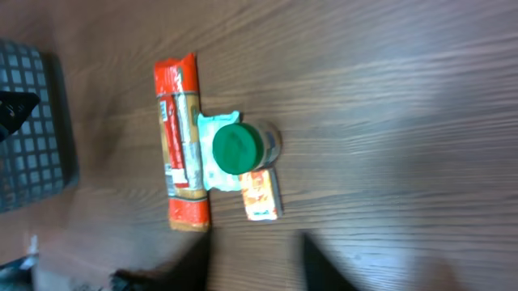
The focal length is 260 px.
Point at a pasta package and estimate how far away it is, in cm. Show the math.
Pixel: (175, 71)
Opposite edges: (174, 59), (189, 230)
Apparent size = sqrt((189 - 174)^2 + (230 - 59)^2) = 172 px
Physical size ≈ 29.4 cm
Distance from the camera = focal length * physical size / apparent size = 260 * 29.4 / 172 = 44.4 cm
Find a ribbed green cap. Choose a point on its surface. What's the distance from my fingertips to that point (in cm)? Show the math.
Where the fingertips would meet: pixel (256, 240), depth ≈ 9.5 cm
Ribbed green cap: pixel (238, 148), depth ≈ 32.7 cm
Ahead = object depth - fingertip depth = 32.7 - 9.5 = 23.2 cm
Right of the fingertips ≈ -2.3 cm
Down from the fingertips ≈ -3.0 cm
Straight-line distance = sqrt(ahead^2 + right^2 + down^2) = sqrt(23.2^2 + (-2.3)^2 + (-3.0)^2) = 23.5 cm
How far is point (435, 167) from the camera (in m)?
0.30
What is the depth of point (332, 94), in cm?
34.9
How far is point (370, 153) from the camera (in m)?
0.34
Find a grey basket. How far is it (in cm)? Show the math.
Pixel: (33, 180)
Opposite edges: (38, 51), (38, 200)
Apparent size = 200 - 51 = 149 px
Physical size ≈ 33.8 cm
Distance from the camera = focal length * physical size / apparent size = 260 * 33.8 / 149 = 59.0 cm
